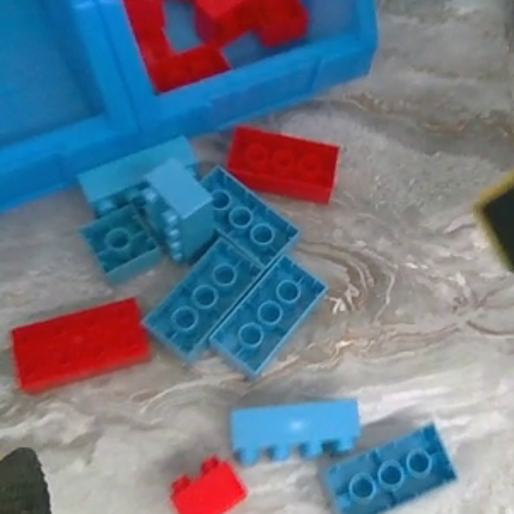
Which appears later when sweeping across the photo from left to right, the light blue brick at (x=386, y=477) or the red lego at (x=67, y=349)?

the light blue brick

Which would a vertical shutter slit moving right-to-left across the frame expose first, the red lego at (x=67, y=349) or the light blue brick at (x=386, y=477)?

the light blue brick

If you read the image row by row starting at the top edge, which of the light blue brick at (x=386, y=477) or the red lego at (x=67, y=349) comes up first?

the red lego

